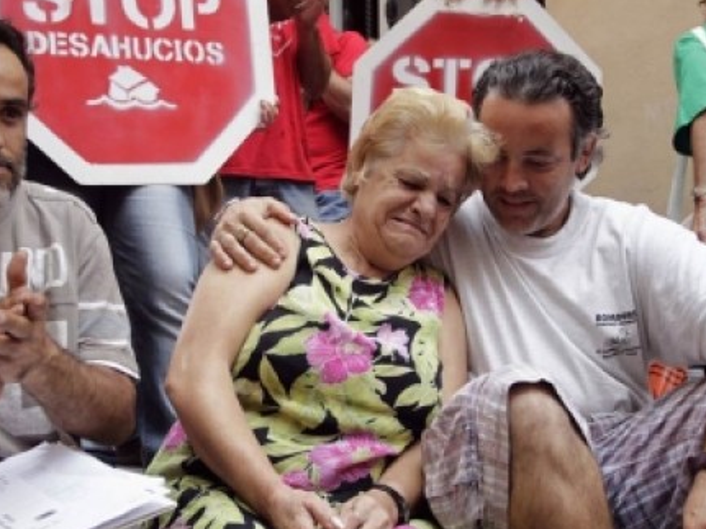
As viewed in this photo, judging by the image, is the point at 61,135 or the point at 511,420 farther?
the point at 61,135

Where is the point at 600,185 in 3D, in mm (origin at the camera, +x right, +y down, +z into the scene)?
(1085, -346, 5466)

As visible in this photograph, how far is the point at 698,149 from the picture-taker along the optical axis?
3.25 metres

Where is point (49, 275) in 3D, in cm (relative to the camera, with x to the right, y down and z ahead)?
(-52, 2, 210)

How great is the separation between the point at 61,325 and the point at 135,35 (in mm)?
1003

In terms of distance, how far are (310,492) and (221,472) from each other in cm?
15

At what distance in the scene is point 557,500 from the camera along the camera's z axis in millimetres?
1919

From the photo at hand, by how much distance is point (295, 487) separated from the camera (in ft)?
6.75

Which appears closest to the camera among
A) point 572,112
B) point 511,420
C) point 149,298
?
point 511,420

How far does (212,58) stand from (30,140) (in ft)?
1.63

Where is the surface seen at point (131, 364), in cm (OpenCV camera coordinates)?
(-39, 18, 214)

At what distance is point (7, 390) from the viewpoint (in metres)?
2.04

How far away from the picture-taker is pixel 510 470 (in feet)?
6.47

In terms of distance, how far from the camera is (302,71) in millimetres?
3397

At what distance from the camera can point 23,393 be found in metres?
2.05

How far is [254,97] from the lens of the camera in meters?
2.91

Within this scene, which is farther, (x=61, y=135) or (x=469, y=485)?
(x=61, y=135)

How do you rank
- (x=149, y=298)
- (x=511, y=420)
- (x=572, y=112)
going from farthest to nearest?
1. (x=149, y=298)
2. (x=572, y=112)
3. (x=511, y=420)

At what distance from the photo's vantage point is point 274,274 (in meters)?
2.17

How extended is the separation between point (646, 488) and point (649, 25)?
11.8 ft

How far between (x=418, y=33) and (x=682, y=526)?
148cm

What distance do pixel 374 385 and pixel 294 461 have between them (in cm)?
19
